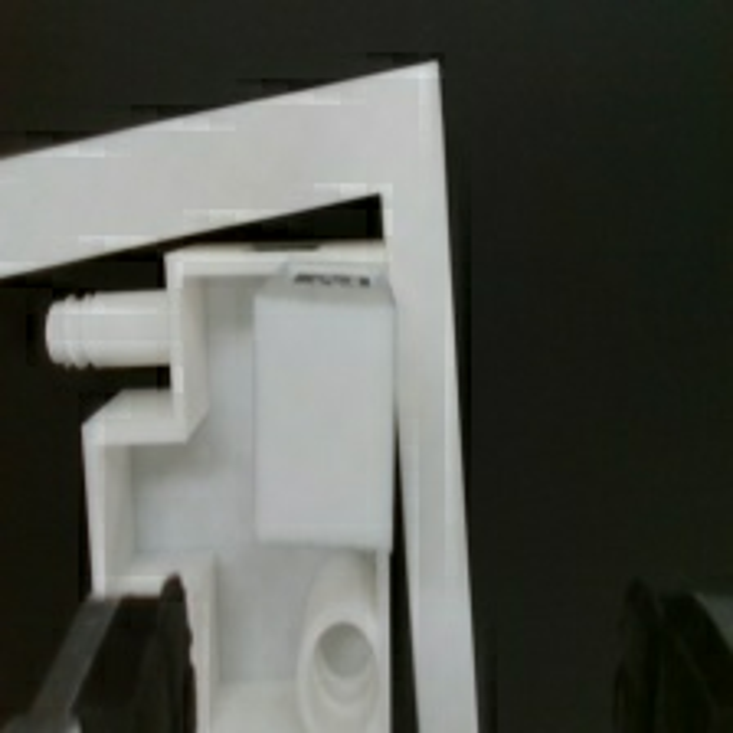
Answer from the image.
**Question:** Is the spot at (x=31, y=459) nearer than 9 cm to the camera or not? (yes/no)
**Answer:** no

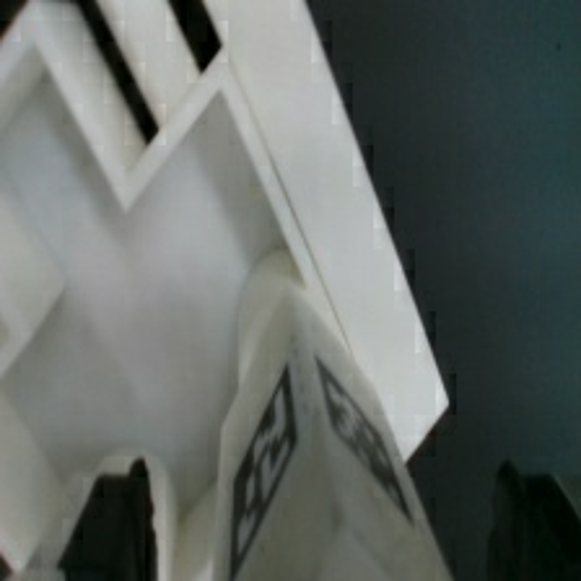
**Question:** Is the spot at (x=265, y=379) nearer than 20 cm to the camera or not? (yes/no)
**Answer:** yes

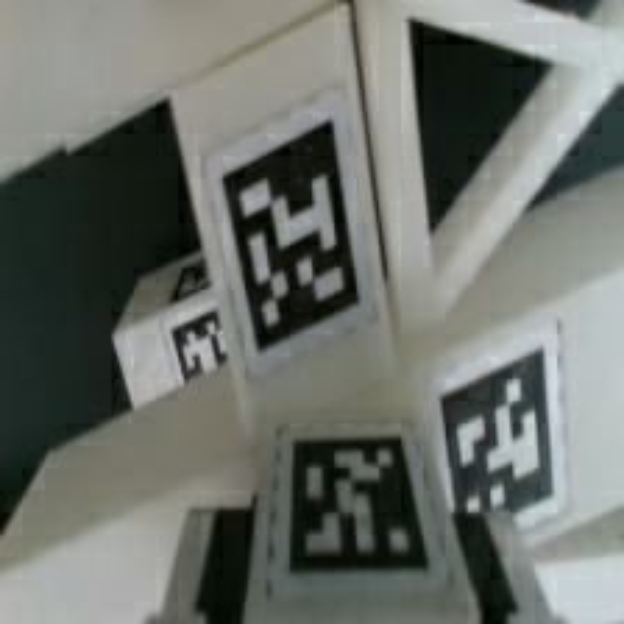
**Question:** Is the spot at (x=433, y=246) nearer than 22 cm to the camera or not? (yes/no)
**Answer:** yes

